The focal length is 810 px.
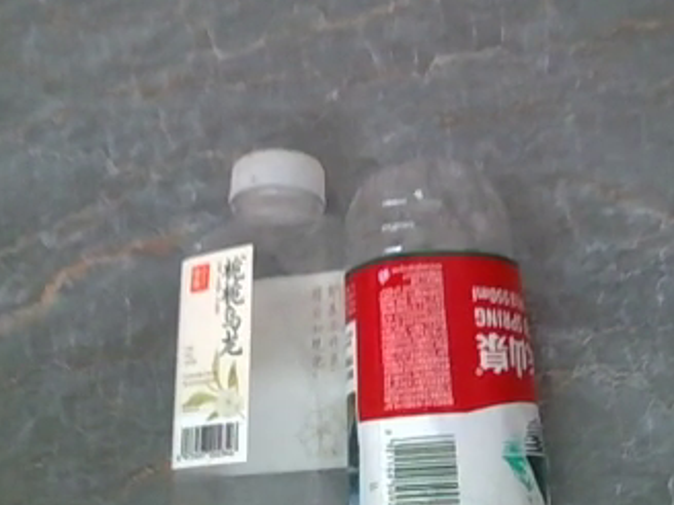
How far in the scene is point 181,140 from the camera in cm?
40.5

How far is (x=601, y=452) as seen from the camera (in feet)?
0.969

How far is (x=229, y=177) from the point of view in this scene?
0.388 meters

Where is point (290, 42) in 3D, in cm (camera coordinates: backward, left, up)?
(-39.8, 2.3, 10.7)

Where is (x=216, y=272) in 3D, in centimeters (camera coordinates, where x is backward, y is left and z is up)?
(-32.2, 4.7, -0.7)

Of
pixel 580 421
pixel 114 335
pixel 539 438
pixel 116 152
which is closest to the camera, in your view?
pixel 539 438

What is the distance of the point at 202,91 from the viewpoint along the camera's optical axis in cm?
41.0

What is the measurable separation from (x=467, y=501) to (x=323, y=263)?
13.5 centimetres

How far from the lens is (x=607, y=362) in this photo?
30.3 cm

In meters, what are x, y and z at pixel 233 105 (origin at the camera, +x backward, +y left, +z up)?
(-0.400, 0.052, 0.074)

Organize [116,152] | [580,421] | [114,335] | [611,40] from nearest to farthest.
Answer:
1. [580,421]
2. [611,40]
3. [114,335]
4. [116,152]

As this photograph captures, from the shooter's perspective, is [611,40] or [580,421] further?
[611,40]

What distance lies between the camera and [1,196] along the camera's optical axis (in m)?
0.438

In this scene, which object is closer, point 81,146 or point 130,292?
point 130,292

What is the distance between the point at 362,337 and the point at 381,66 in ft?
0.492

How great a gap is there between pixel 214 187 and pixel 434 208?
5.46 inches

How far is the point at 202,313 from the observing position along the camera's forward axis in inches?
12.56

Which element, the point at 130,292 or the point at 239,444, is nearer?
the point at 239,444

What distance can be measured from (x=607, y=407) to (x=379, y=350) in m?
0.091

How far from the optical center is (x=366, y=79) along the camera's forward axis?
1.234 feet

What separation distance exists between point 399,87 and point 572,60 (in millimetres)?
79

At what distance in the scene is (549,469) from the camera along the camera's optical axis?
30.0cm

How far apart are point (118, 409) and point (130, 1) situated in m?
0.225
